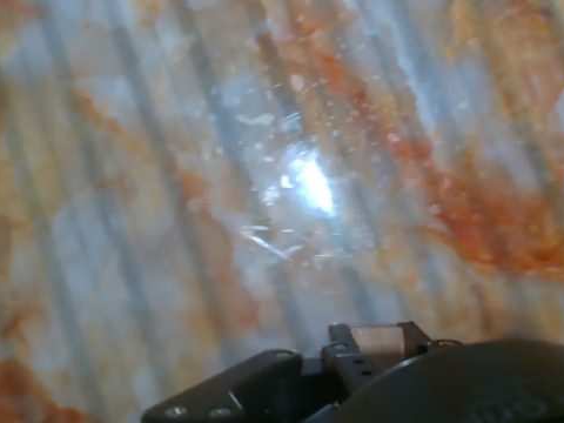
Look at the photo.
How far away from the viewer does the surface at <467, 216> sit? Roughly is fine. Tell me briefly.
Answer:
The depth of the surface at <467, 216> is 34 cm.
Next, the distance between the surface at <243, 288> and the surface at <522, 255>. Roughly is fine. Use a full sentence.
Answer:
A string stretched from the surface at <243, 288> to the surface at <522, 255> would measure 18 cm.
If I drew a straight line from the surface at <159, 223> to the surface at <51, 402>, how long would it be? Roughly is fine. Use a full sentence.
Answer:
The actual distance between the surface at <159, 223> and the surface at <51, 402> is close to 13 cm.
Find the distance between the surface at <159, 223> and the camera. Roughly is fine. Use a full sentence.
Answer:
The surface at <159, 223> lies at roughly 35 cm from the camera.
